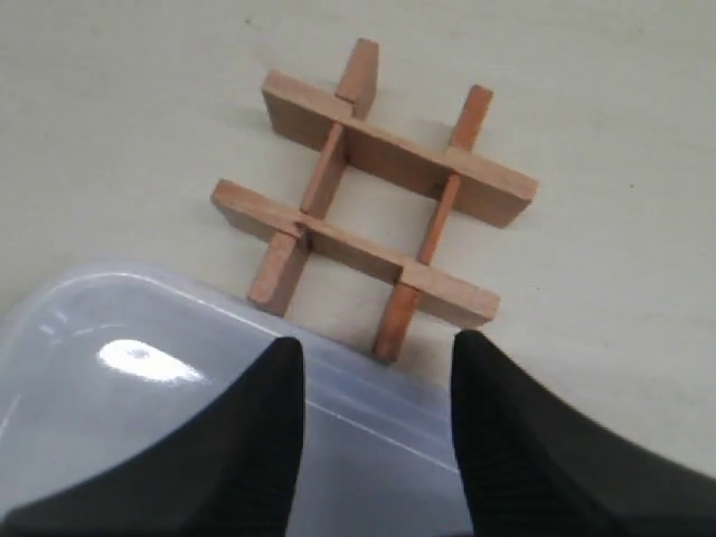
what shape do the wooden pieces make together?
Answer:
a crisscross grid, like a hashtag
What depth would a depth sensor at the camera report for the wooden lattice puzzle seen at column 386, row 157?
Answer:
Approximately 5.6 inches.
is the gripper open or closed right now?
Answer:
it's open, with a clear gap between the two dark fingers.
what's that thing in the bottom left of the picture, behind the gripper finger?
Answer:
it's a smooth, pale grey plastic container with a rounded corner.
